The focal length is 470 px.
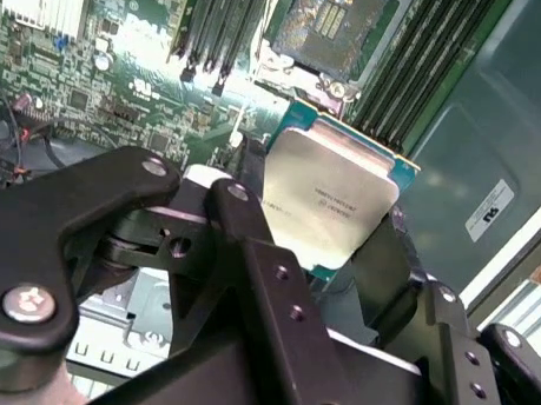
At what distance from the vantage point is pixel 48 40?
30.0 cm

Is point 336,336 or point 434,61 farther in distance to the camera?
point 434,61

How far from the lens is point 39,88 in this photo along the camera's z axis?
317 mm

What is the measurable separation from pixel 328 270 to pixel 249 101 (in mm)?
181

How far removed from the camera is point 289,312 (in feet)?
0.249

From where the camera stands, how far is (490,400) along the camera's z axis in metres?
0.082

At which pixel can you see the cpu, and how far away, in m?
[332,187], 0.143 m

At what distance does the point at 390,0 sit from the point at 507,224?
0.150 meters

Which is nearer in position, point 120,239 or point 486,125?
point 120,239

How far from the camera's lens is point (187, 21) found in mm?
287

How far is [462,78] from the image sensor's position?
0.296 meters

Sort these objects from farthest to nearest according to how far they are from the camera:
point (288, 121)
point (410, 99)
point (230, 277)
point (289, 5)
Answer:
point (410, 99), point (289, 5), point (288, 121), point (230, 277)

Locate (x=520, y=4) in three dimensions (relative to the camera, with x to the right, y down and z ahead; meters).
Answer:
(0.144, -0.114, 0.269)

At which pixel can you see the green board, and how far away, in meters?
[130,53], 0.301 meters

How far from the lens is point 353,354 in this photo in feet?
0.285

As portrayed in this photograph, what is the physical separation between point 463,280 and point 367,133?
133 millimetres

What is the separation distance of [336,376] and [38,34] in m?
0.306

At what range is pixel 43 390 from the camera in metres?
0.062

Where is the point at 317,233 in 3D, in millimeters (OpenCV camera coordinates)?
(15, 10, 151)
